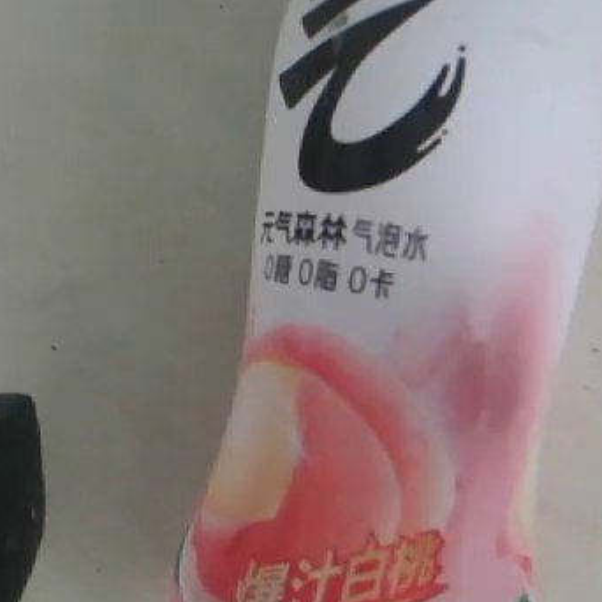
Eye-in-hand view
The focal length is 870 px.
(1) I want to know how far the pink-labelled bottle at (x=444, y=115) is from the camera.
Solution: roughly 13.8 cm
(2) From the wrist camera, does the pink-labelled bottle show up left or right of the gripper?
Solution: right
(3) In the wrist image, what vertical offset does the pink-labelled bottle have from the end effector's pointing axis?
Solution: 3.9 cm up
